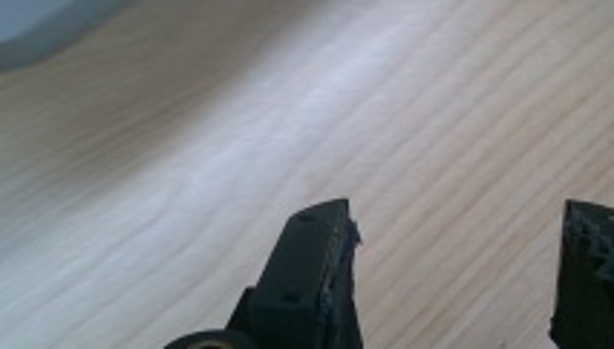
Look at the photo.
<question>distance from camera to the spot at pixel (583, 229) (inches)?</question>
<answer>around 3.6 in</answer>
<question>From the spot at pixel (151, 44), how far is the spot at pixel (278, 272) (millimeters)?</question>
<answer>around 110 mm</answer>
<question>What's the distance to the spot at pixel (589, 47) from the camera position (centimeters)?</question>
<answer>around 20.0 cm</answer>
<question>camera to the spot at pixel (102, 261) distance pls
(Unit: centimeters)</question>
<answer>around 15.7 cm</answer>
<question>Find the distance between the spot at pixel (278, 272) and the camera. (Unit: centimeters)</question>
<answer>around 8.3 cm</answer>
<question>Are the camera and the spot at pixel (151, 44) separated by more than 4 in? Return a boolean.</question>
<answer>true</answer>
